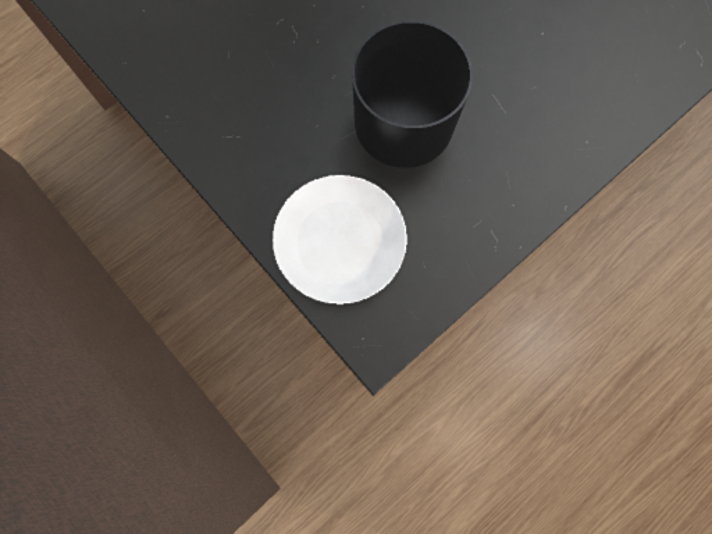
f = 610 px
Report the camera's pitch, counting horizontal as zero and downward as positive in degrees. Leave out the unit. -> 76
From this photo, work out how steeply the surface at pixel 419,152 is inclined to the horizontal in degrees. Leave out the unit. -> 88
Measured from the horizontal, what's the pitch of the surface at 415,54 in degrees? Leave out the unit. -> 89
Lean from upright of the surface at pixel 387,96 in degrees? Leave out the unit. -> 90
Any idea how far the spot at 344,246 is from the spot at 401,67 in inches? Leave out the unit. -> 10
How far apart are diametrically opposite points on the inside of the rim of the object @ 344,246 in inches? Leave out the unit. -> 6
